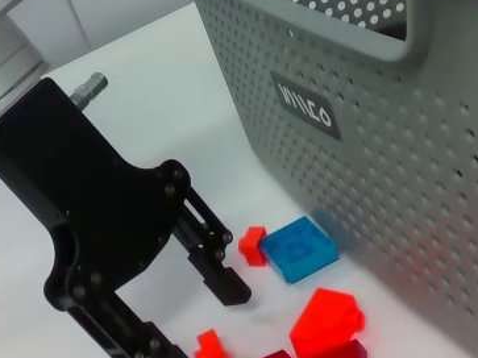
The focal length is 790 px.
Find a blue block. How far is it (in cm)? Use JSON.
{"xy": [298, 249], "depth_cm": 39.8}
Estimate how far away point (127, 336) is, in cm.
33.4
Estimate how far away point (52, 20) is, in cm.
78.6
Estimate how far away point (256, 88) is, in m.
0.408
